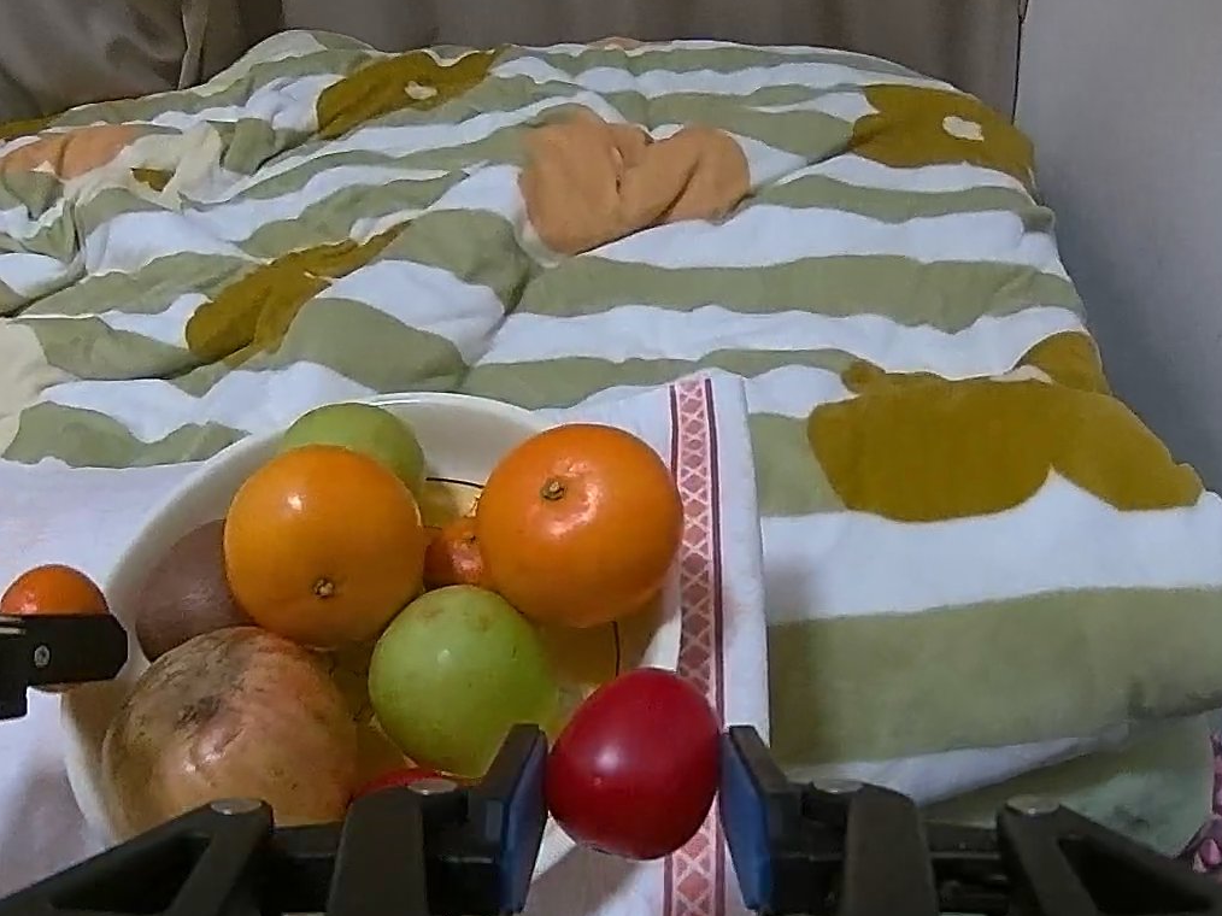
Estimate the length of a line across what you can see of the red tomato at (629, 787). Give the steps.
Real span ≈ 3.1 cm
Edges: (613, 853), (659, 671)
Apparent span = sqrt((659 - 613)^2 + (853 - 671)^2) = 188 px
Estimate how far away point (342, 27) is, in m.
1.200
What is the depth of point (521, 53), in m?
1.060
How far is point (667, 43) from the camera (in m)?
1.111
